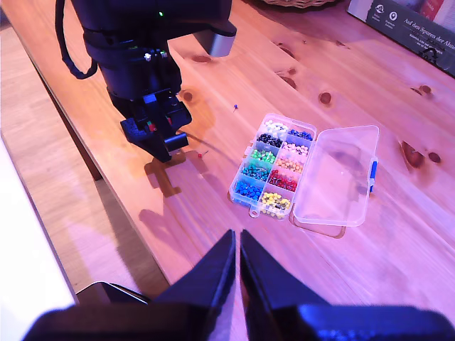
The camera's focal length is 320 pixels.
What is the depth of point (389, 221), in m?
0.329
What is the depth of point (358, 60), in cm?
48.9
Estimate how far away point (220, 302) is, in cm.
8.8
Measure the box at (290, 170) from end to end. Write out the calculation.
Actual span ≈ 13.3 cm
Edge pixels: (241, 165), (374, 181)
Span in pixels = √((374 − 241)² + (181 − 165)²) = 134 px
